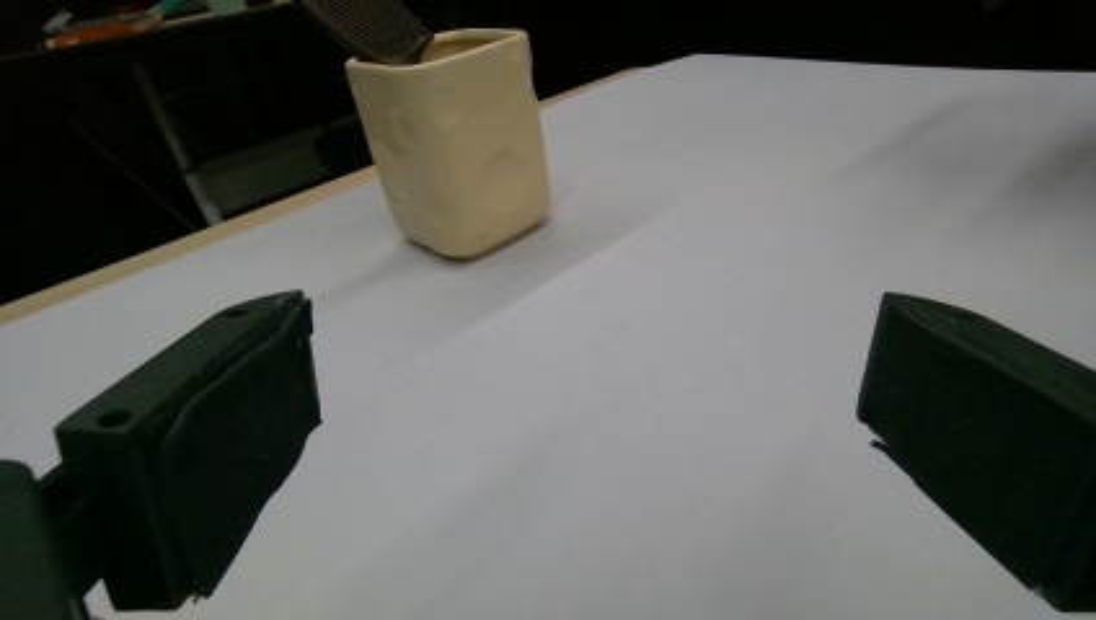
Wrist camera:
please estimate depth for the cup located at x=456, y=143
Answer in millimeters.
286 millimeters
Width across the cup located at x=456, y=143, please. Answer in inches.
3.9 inches
